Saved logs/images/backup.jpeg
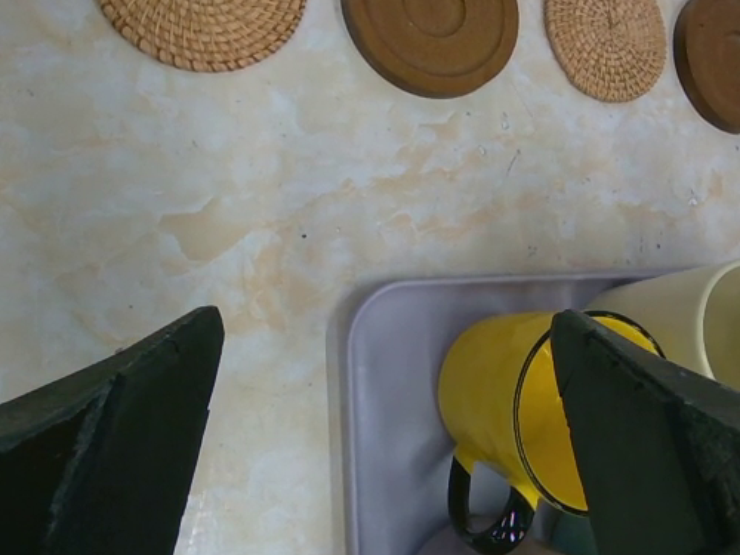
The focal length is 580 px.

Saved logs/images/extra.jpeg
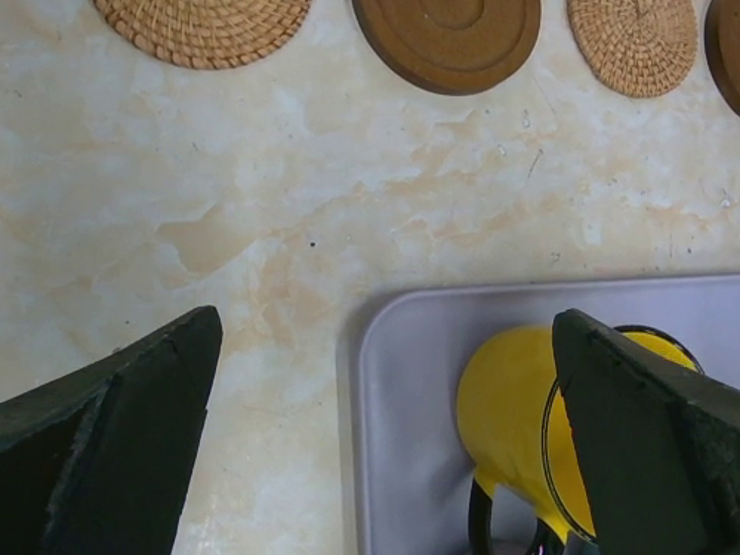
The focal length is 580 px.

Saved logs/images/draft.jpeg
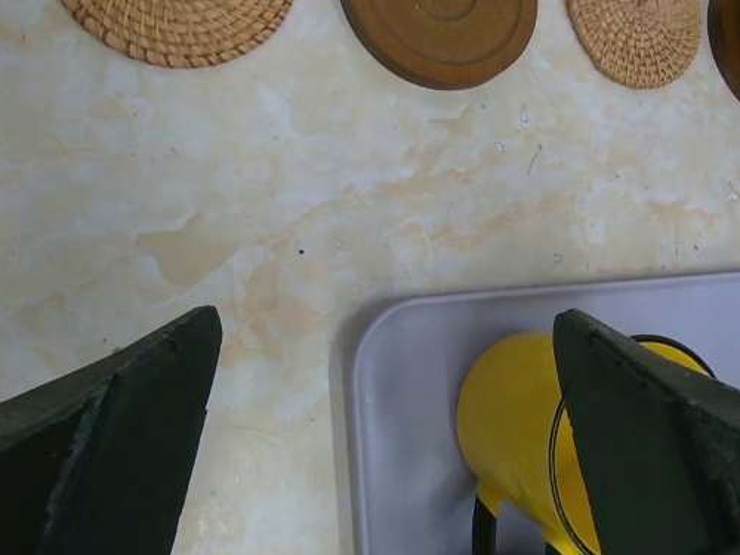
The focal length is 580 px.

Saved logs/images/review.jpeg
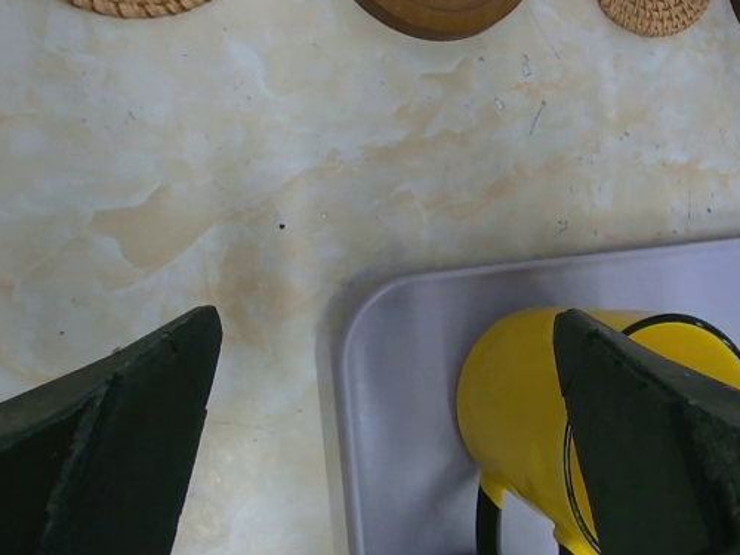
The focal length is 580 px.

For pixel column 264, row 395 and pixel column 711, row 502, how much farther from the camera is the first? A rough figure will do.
16 centimeters
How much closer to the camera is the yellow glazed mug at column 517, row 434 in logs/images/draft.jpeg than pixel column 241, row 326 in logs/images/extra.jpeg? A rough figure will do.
4 centimeters
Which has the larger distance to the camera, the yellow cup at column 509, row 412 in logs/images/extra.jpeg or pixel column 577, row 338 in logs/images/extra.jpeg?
the yellow cup at column 509, row 412 in logs/images/extra.jpeg
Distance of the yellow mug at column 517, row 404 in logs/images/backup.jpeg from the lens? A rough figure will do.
24 centimeters
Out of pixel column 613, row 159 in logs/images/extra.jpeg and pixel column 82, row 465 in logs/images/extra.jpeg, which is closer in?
pixel column 82, row 465 in logs/images/extra.jpeg
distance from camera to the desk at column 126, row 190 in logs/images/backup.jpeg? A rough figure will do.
28 centimeters
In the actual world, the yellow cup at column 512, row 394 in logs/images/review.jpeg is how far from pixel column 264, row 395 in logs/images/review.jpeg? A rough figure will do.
10 centimeters
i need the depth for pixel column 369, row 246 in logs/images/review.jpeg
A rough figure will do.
25 centimeters
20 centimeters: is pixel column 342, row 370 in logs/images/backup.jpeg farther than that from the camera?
yes
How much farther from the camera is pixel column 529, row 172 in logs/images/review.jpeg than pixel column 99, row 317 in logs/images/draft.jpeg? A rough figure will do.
4 centimeters
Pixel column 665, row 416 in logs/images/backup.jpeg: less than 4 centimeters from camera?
no
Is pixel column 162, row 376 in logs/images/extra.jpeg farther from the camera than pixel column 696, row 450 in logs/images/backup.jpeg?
yes
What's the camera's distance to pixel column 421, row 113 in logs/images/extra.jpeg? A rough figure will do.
30 centimeters
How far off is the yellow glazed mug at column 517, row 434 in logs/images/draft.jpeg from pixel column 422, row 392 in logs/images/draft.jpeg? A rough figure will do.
6 centimeters
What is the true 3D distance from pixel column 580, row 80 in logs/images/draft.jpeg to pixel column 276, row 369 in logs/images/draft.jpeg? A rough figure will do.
23 centimeters
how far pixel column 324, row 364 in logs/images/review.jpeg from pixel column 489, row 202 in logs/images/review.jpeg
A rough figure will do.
11 centimeters
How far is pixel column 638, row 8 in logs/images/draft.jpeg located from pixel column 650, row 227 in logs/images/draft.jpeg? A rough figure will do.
13 centimeters
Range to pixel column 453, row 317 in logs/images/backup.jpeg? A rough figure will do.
32 centimeters
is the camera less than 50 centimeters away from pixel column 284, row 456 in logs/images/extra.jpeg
yes
